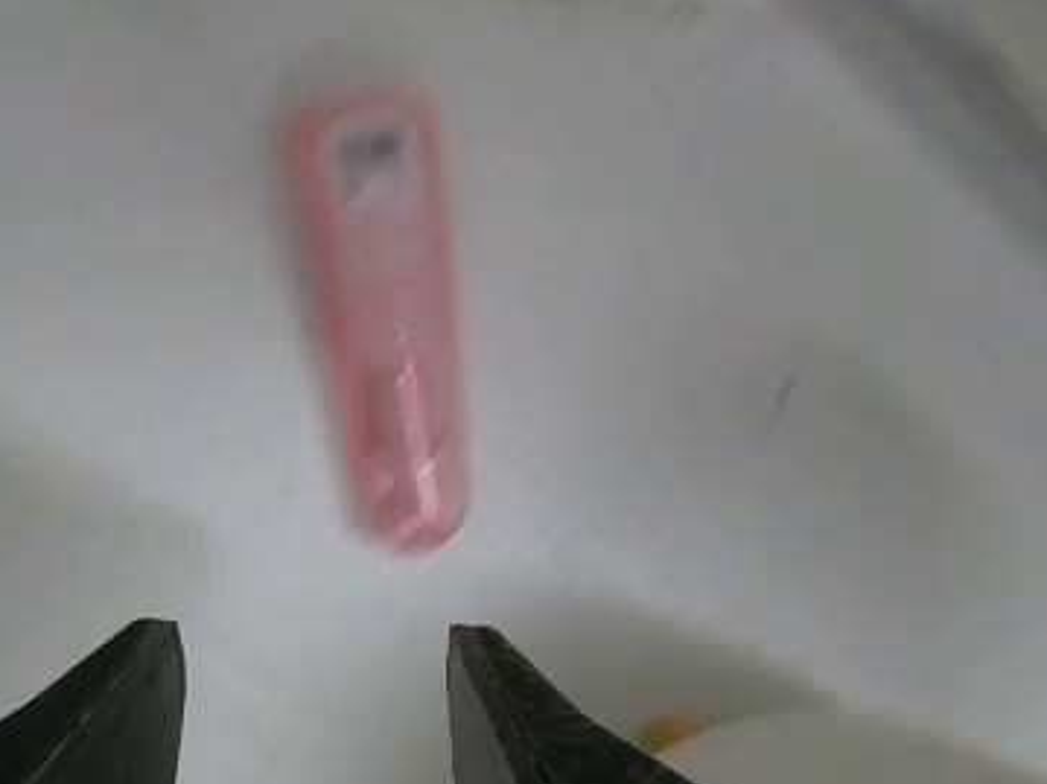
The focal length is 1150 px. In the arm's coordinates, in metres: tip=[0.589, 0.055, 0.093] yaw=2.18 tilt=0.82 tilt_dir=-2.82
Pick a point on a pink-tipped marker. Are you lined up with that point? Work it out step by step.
Pink-tipped marker: pixel (363, 147)
Where the gripper would land if lowered vertically: (213, 564)
Offset right in the picture ≈ 0.028 m
Offset up in the picture ≈ 0.079 m
Picture right, in the arm's axes = (cos(yaw), sin(yaw)) = (cos(2.18), sin(2.18)) = (-0.572, 0.820)
Picture up, in the arm's axes = (-sin(yaw), cos(yaw)) = (-0.820, -0.572)
Move = offset right × picture right + offset up × picture up = 0.028 × (-0.572, 0.820) + 0.079 × (-0.820, -0.572) = (-0.081, -0.022) m
New position = tip + move = (0.589, 0.055) + (-0.081, -0.022) = (0.508, 0.033) m
Distance to move = √((-0.081)² + (-0.022)²) = 0.084 m
Lined up (within 0.02 m)? 0.084 ≥ 0.02, so no
